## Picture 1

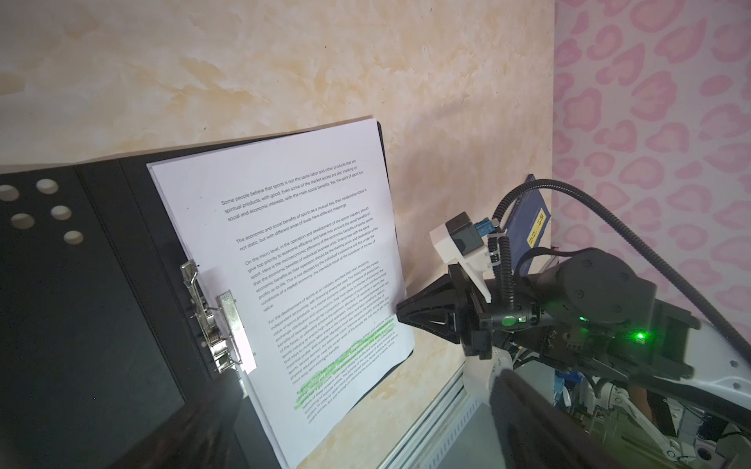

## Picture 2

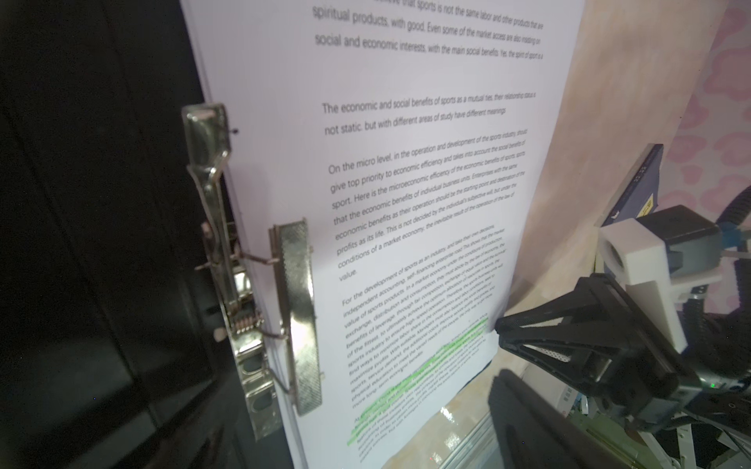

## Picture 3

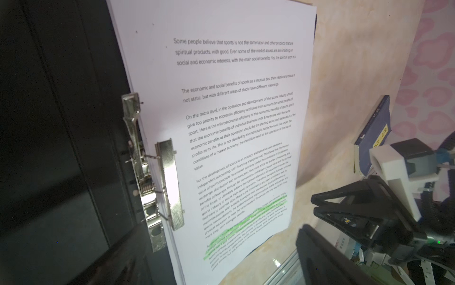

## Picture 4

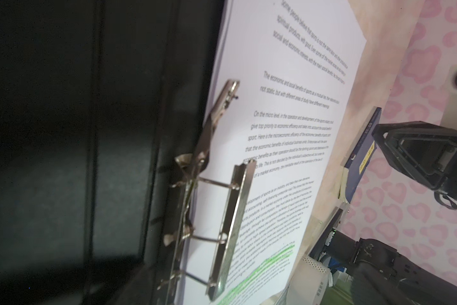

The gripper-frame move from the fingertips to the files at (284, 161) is 28 millimetres to the right, 6 millimetres up and 89 millimetres forward.
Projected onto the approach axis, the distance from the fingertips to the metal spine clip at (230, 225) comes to 35 millimetres.
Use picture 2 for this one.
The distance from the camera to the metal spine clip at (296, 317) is 83 millimetres.
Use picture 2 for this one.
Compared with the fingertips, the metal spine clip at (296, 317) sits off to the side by 21 millimetres to the left.
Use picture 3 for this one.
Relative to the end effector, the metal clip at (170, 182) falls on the left.
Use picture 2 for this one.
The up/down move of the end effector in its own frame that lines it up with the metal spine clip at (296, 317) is 28 millimetres up.
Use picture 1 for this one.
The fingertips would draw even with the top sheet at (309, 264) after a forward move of 165 millimetres.
